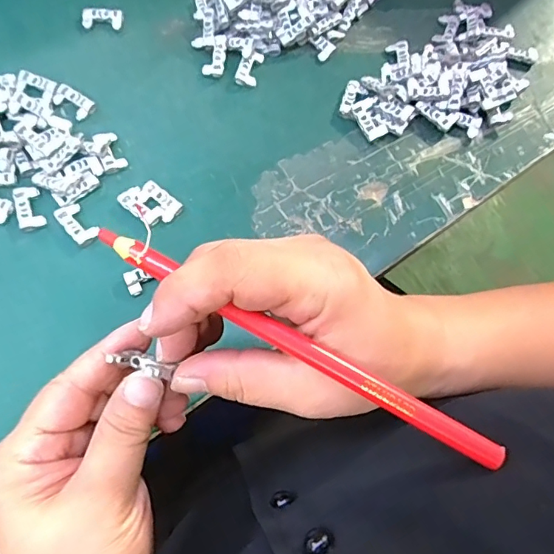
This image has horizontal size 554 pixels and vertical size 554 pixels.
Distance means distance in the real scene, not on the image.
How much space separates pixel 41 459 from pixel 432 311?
6.84 inches

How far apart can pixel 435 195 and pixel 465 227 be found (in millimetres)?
875

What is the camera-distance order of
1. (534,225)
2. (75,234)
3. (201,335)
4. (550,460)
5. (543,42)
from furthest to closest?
(534,225) > (543,42) > (75,234) > (201,335) > (550,460)

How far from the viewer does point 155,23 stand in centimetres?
38.2

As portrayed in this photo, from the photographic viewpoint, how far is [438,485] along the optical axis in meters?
0.175

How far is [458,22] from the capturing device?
387mm

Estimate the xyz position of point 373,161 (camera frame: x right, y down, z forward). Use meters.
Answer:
(0.069, -0.082, 0.346)

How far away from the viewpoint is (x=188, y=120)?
0.355m

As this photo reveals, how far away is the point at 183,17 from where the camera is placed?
1.257ft

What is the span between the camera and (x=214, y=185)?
0.336 meters

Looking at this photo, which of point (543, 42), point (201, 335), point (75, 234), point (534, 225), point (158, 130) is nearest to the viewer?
point (201, 335)

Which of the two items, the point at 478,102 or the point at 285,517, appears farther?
the point at 478,102

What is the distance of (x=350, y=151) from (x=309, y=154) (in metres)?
0.030

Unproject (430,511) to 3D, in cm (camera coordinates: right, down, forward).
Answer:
(5.3, 8.1, 16.8)

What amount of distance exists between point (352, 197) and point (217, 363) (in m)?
0.188

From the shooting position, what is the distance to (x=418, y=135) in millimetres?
358

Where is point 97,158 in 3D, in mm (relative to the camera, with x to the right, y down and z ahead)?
(-123, -81, 332)

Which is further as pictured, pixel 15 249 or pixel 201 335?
pixel 15 249

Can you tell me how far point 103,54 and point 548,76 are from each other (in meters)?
0.345

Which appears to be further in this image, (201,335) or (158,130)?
(158,130)

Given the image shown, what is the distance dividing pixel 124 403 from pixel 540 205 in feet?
3.992

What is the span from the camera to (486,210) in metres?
1.153

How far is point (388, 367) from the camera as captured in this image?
0.185 m
